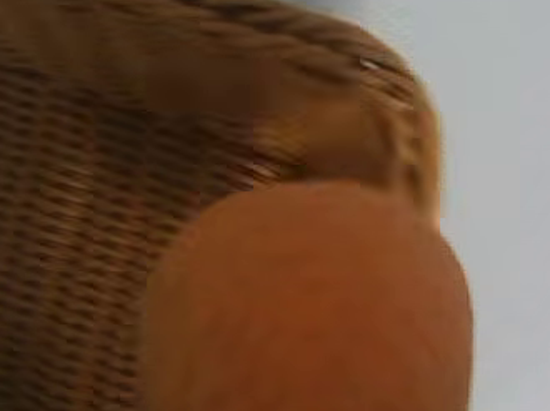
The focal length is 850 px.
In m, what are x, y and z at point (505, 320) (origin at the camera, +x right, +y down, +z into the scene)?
(0.081, 0.041, 0.298)

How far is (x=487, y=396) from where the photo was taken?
0.971ft

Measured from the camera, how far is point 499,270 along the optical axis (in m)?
0.30

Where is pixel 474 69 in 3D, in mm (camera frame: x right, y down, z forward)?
(71, -49, 305)

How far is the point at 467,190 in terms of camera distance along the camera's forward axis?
302 millimetres

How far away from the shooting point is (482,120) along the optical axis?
303 millimetres

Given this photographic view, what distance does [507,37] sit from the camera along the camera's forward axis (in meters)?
0.31

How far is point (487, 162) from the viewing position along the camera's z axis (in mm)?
302

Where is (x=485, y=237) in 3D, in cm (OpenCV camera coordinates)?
(7.5, 1.1, 30.0)

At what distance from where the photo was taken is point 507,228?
0.985 ft

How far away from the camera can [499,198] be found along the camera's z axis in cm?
30.1

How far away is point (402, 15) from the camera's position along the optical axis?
30.8 centimetres
